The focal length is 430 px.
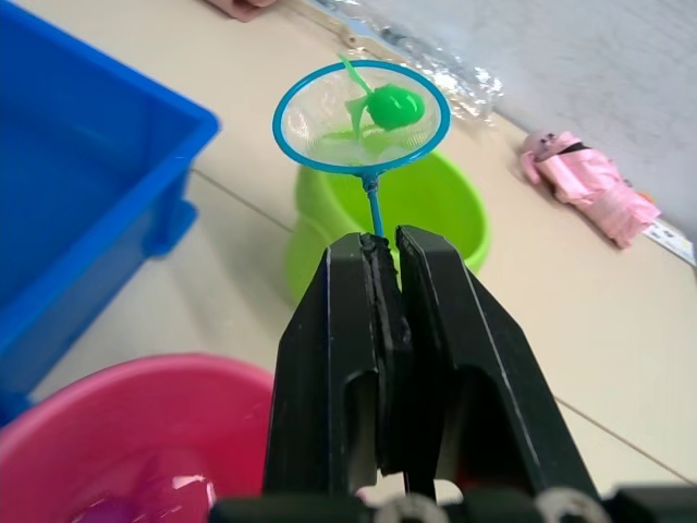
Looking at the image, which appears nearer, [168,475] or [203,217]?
[168,475]

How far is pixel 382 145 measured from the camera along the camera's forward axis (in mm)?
190

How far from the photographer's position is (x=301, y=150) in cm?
18.2

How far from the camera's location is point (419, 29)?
0.573 m

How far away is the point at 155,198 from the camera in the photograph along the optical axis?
0.673ft

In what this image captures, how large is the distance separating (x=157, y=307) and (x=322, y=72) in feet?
0.520

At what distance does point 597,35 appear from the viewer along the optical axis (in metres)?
0.526

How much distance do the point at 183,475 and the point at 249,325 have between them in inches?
4.08

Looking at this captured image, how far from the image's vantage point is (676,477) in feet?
1.049

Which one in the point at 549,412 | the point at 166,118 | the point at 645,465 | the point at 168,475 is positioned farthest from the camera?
the point at 645,465

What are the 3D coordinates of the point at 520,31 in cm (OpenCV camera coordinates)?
(22.0, -29.4, 54.7)

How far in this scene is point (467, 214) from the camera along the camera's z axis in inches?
10.15

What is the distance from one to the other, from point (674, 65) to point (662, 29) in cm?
4.7

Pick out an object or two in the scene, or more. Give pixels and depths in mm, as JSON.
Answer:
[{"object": "tiny green toy fish", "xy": [393, 108], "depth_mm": 190}]

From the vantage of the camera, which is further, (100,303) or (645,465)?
(645,465)

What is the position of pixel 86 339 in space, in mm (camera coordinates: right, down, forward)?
(-136, 42, 218)

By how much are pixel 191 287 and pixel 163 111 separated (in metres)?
0.102

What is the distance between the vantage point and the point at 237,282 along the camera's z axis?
0.904 ft
